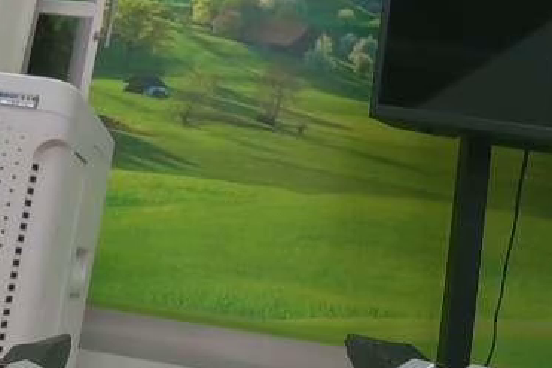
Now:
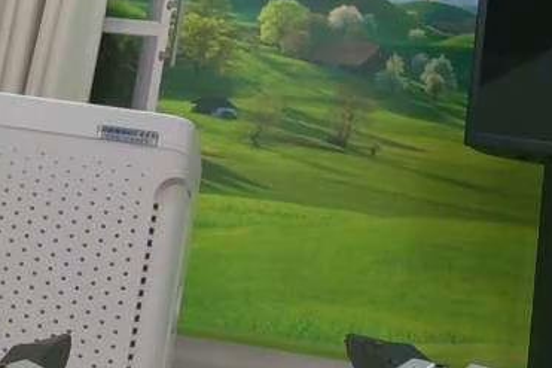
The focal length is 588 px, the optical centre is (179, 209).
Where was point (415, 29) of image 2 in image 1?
[344, 9]
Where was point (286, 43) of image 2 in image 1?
[218, 24]
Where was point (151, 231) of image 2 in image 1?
[29, 191]
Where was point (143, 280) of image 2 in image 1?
[21, 239]
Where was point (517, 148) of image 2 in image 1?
[420, 120]
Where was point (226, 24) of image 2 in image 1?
[160, 5]
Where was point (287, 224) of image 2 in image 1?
[215, 200]
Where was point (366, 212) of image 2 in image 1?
[293, 189]
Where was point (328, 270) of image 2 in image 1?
[254, 246]
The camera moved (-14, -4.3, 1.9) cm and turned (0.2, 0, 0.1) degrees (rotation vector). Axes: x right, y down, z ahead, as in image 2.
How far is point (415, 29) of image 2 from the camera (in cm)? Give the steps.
In image 1: (344, 9)
Lens distortion: small
Without the rotation = (344, 9) rotated by (-0.2, 0, -0.1) degrees = (343, 11)
Shift in x = 343 - 415 = -72 px
Pixels from centre = 343 - 179 = 164 px
Depth = (focal length * move right - pixels from centre * move ahead) / shift = (588 * (-14) - 164 * 1.9) / (-72) = (-8232 - 311.6) / (-72) = -8543.6 / (-72) = 118.7 cm
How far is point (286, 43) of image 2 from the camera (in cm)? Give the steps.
In image 1: (218, 24)
Lens distortion: small
Without the rotation = (218, 24) rotated by (-0.2, 0, -0.1) degrees = (218, 26)
Shift in x = 218 - 286 = -68 px
Pixels from centre = 218 - 179 = 39 px
Depth = (focal length * move right - pixels from centre * move ahead) / shift = (588 * (-14) - 39 * 1.9) / (-68) = (-8232 - 74.1) / (-68) = -8306.1 / (-68) = 122.1 cm
